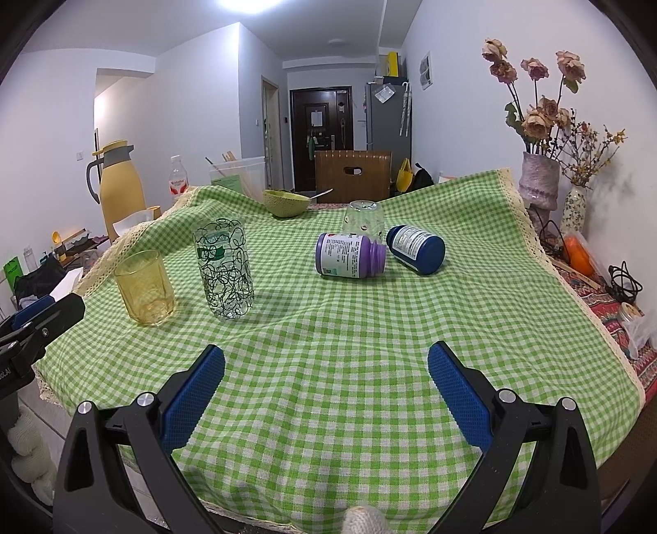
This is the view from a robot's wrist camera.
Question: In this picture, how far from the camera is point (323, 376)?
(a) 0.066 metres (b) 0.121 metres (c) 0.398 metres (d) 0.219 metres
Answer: d

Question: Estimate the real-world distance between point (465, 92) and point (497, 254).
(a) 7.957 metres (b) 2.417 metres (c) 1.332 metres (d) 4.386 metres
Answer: c

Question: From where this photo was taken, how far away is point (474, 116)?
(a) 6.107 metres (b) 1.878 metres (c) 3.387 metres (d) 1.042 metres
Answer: d

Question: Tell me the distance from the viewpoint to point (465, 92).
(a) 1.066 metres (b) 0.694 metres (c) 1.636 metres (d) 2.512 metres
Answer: a

